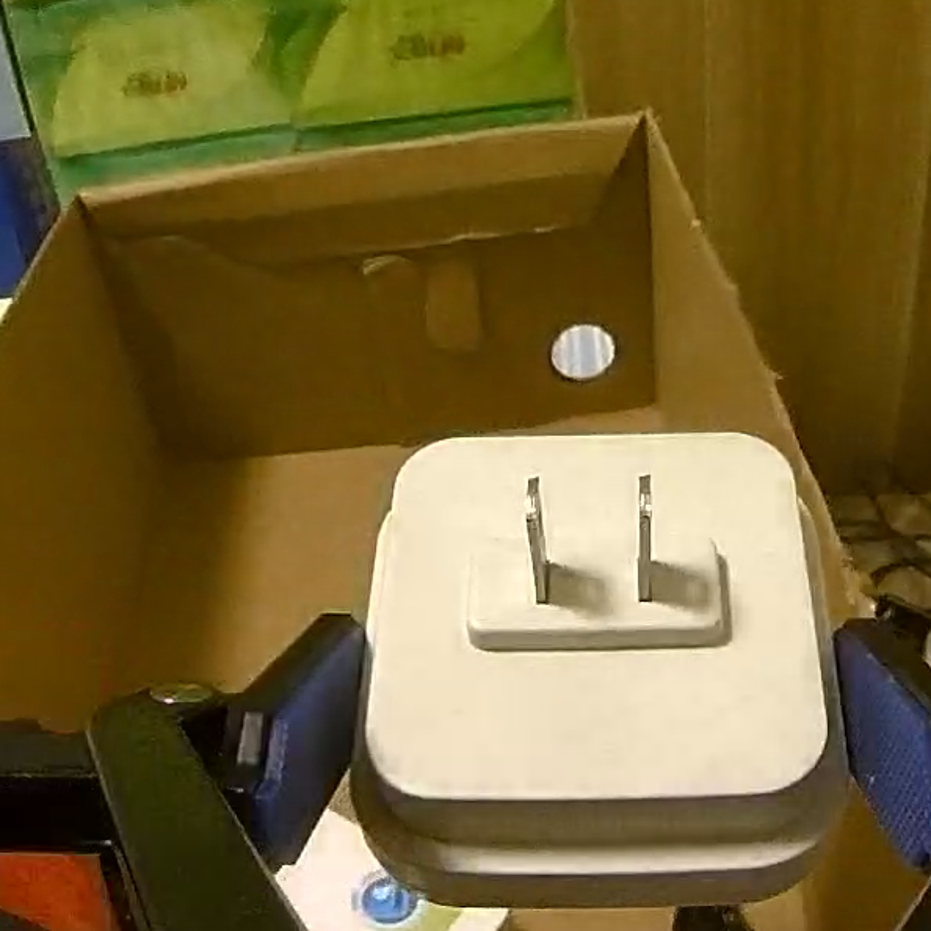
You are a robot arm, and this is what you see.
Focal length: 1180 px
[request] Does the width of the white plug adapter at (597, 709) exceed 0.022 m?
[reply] Yes.
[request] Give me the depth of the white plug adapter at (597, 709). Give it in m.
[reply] 0.116
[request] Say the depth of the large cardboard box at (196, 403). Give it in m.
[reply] 0.441
